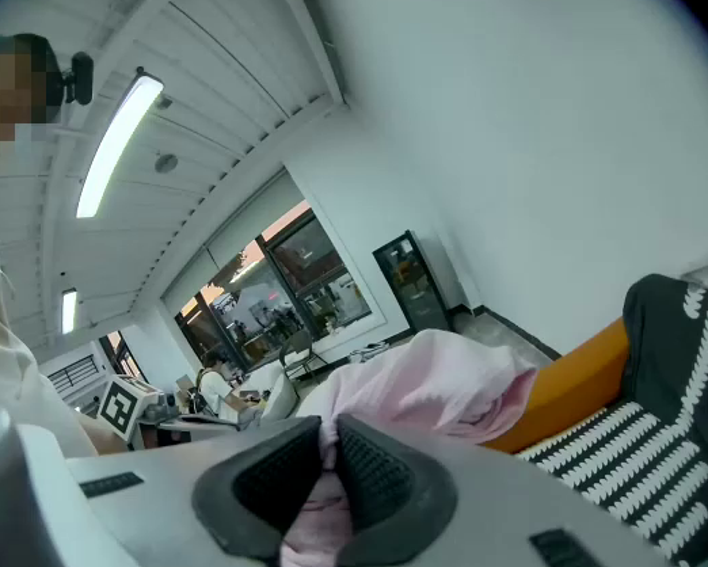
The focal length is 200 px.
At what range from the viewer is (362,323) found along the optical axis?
2260 mm

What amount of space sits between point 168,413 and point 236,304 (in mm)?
2847

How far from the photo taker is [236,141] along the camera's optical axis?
5.652ft

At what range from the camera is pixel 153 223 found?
1.731m

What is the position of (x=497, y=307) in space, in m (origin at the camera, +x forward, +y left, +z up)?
(1.436, -1.113, -0.159)

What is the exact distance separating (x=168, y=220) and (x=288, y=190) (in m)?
1.513

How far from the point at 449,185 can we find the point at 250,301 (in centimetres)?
262.2

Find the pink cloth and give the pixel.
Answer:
(442, 379)

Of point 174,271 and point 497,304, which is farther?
point 174,271

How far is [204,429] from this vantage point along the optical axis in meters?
0.183

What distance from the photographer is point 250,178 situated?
2062 mm

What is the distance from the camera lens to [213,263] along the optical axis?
248.7cm

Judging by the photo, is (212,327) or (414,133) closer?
(414,133)

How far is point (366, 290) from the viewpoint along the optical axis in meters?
2.144

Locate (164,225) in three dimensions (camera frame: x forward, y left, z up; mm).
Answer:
(1916, 2281, 782)

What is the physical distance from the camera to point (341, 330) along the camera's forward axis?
235.7cm

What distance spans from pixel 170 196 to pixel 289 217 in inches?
53.76

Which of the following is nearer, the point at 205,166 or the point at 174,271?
the point at 205,166
